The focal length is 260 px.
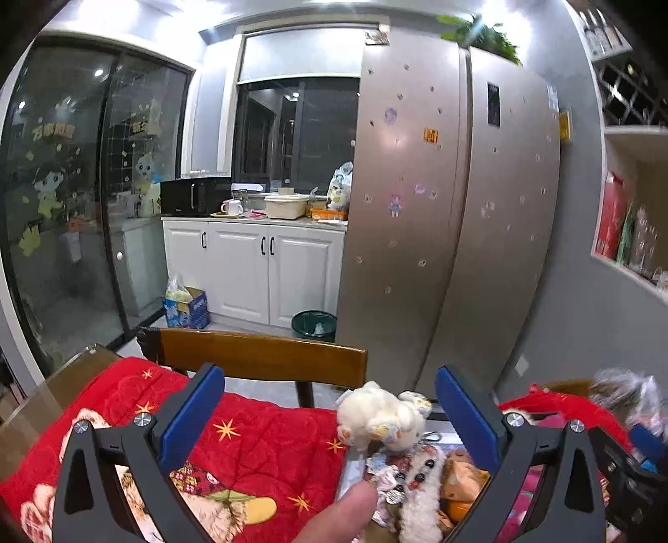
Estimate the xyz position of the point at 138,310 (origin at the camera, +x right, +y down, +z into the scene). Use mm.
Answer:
(-1491, 175, 1601)

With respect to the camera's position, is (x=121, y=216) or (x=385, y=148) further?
(x=121, y=216)

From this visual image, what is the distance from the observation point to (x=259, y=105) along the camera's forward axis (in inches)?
62.34

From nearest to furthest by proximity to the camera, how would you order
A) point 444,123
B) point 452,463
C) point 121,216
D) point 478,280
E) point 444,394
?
point 444,394 < point 452,463 < point 444,123 < point 478,280 < point 121,216

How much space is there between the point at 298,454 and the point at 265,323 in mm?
1523

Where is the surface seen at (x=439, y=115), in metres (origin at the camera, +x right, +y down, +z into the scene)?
(0.407, -0.637, 0.722)

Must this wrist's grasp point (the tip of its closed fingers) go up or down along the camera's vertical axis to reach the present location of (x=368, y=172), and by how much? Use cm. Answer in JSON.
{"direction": "up", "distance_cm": 45.7}

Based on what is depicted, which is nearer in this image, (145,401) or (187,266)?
(145,401)

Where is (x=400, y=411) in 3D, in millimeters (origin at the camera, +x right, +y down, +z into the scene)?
(63, 109, 202)

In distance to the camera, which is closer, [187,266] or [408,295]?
[408,295]

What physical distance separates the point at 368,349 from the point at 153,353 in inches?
36.47

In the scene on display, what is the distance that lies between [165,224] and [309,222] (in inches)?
42.39

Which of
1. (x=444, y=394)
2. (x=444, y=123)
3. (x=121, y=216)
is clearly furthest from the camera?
(x=121, y=216)

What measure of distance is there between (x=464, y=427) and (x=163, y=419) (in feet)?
0.356

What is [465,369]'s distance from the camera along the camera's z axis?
108.5 centimetres

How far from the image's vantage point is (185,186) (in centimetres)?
141.4

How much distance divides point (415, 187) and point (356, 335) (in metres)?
0.678

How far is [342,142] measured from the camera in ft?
5.197

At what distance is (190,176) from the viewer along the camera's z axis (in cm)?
151.7

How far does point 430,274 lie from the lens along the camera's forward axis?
3.169 ft

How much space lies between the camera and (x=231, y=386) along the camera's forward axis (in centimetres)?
124.1

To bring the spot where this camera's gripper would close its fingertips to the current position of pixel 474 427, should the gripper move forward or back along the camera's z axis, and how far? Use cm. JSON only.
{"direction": "back", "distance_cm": 6.1}

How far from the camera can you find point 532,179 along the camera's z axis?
0.718 meters

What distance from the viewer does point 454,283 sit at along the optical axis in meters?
0.955

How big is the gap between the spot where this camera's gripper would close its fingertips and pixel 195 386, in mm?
69

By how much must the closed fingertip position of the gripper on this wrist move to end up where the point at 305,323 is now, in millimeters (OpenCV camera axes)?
(-132, 171, 1333)

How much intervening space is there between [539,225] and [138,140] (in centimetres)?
237.3
